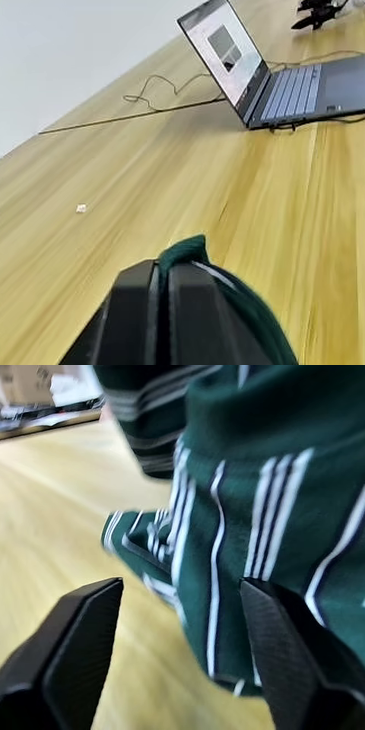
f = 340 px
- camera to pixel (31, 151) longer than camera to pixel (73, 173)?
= yes
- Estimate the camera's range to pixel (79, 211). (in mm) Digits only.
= 539
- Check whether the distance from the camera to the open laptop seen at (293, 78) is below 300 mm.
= no
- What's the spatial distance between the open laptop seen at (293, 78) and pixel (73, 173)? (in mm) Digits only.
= 482
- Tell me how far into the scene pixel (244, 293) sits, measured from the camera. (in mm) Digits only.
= 100
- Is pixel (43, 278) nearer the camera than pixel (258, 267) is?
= no
